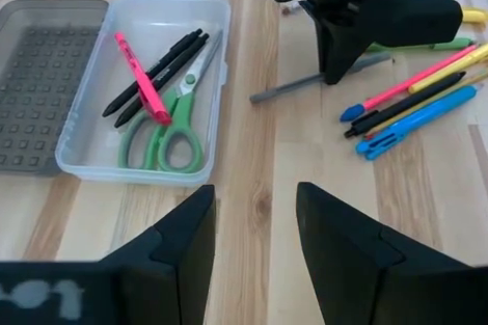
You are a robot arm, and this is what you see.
[request] If the green-handled scissors located at <179, 96> tows the grey pen located at <373, 59> behind it, which way is the pair heading in the image, right or left?
[reply] left
[request] From the camera's spot, on which side of the grey pen located at <373, 59> should I tell someone to look for the green-handled scissors located at <179, 96>, left or right?
[reply] left
[request] Which way, right or left, would I slide the gripper in a photo edit to move it toward the pink pen located at <151, 100>?
[reply] left
